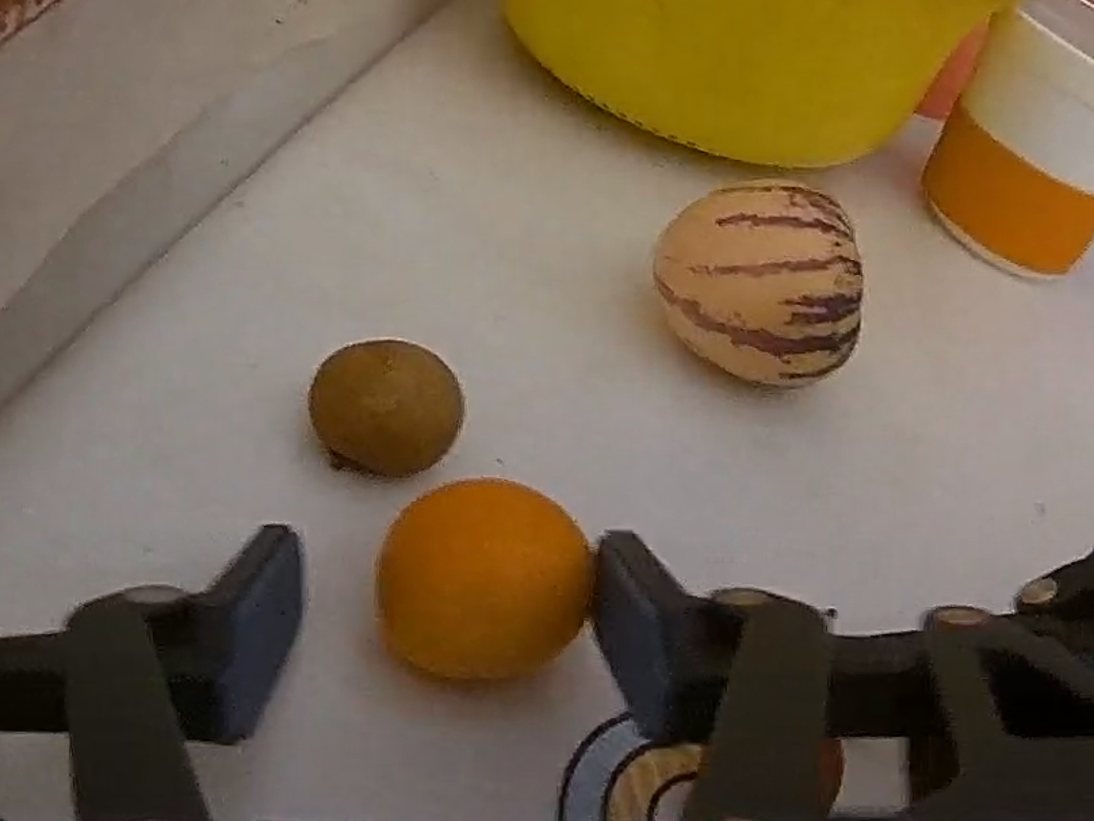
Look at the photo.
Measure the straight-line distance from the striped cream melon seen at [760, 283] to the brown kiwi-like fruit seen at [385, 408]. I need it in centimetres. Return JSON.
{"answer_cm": 9.6}

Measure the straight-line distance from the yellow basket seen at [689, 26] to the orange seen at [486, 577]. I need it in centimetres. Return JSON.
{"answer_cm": 20.6}

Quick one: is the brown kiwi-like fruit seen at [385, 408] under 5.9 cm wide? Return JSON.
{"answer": true}

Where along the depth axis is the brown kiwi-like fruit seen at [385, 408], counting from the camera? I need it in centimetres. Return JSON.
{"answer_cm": 18.4}

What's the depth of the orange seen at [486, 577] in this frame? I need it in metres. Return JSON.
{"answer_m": 0.148}

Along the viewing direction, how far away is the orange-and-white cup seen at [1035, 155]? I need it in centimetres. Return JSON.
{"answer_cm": 32.4}

